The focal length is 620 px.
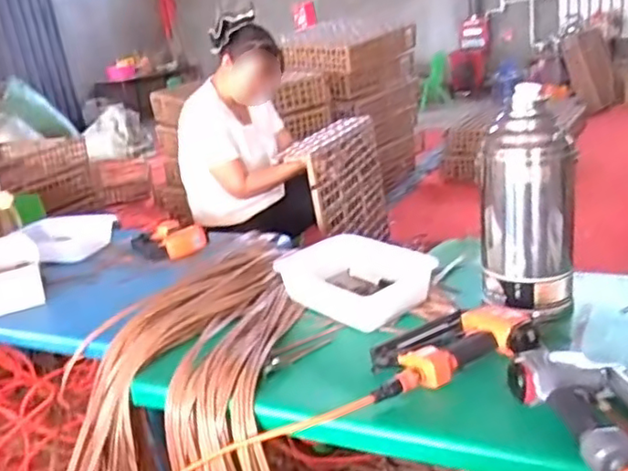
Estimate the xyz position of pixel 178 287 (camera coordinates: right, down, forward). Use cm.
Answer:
(-26.1, 9.9, 117.6)

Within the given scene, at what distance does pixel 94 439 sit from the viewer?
102.8 centimetres

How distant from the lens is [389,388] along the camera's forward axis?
2.846ft

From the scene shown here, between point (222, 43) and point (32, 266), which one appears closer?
point (32, 266)

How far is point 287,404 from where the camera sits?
2.946 feet

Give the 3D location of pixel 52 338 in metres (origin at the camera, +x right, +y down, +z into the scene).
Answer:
(-0.509, 0.200, 1.177)

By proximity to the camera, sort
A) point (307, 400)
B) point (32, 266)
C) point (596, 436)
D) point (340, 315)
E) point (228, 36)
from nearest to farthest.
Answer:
point (596, 436) → point (307, 400) → point (340, 315) → point (32, 266) → point (228, 36)

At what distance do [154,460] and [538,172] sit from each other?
0.80 metres

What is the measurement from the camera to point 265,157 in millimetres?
1918

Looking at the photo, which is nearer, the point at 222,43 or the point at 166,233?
the point at 166,233

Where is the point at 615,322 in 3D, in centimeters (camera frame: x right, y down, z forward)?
(49.2, 14.2, 104.3)

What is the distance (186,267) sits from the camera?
139.3cm

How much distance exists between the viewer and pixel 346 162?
6.489 ft

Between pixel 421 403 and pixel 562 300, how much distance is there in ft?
1.07

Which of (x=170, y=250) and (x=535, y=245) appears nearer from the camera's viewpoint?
(x=535, y=245)

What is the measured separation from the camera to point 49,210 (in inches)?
102.22

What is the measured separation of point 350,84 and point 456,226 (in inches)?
33.97

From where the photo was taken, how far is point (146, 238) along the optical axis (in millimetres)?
1543

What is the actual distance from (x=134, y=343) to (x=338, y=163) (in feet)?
3.37

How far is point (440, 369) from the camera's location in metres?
0.89

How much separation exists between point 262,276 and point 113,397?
14.68 inches

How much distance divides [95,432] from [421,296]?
61.9 centimetres

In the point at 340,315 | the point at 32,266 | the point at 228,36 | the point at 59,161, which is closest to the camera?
the point at 340,315
